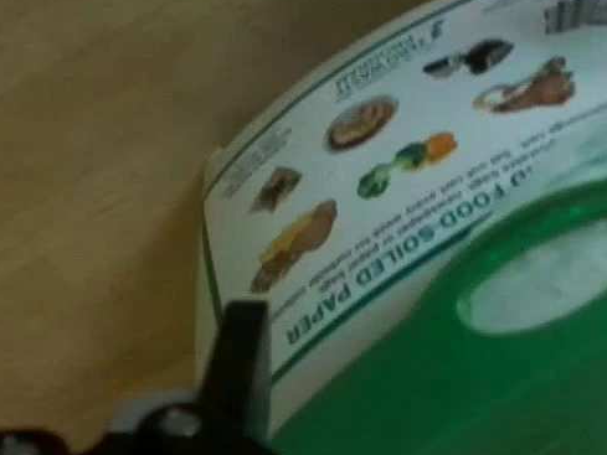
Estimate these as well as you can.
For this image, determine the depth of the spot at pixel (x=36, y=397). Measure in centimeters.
Depth: 44.5 centimeters.
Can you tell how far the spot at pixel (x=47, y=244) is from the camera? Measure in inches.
The spot at pixel (x=47, y=244) sits about 15.4 inches away.
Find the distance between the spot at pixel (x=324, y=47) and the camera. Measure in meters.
Close to 0.363 meters.
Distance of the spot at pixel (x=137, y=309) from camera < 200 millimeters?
no
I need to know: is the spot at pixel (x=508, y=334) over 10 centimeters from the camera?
yes
